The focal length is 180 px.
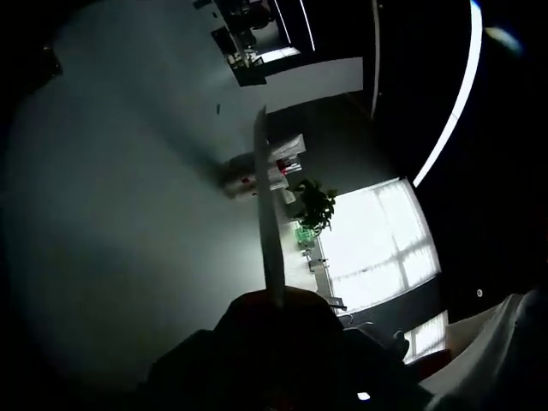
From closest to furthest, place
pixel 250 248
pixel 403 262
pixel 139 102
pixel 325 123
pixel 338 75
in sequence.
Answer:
pixel 139 102
pixel 250 248
pixel 403 262
pixel 338 75
pixel 325 123

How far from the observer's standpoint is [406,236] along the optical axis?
221.6 cm

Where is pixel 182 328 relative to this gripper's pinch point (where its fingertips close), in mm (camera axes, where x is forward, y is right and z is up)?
(18, -100, -82)

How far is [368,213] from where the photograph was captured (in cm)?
251.3

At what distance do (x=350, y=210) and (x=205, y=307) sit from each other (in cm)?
269.8

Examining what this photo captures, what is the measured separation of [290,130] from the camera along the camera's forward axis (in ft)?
10.530

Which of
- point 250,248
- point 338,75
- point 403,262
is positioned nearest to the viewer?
point 250,248

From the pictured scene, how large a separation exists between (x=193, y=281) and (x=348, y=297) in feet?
8.252

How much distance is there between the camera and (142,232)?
0.142 m

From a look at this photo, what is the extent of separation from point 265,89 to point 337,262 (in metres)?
2.803

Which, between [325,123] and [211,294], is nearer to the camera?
[211,294]

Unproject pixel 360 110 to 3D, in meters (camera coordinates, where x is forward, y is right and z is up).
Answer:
(3.153, 1.767, 2.010)

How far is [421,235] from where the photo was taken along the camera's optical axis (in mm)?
2139

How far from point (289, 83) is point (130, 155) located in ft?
9.536

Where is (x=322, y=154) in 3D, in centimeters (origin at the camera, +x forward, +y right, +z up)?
(294.2, 76.7, 87.6)

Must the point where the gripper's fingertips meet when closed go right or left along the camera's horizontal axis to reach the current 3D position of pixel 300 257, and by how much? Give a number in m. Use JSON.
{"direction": "right", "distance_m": 0.154}

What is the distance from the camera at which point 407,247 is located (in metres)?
2.158

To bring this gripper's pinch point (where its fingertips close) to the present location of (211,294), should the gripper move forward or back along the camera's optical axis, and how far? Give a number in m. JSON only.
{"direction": "forward", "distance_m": 0.091}

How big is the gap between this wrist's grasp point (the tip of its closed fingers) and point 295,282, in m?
0.733

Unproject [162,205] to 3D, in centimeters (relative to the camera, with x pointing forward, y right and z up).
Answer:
(18.1, -13.5, 0.1)

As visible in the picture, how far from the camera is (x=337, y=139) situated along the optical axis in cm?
298.2

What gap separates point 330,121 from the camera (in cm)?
314.8

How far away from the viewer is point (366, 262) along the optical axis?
225.6 centimetres

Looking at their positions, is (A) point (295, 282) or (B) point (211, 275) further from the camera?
(A) point (295, 282)

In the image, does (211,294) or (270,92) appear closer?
(211,294)

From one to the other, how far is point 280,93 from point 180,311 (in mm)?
3037

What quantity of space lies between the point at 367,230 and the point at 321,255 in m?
0.787
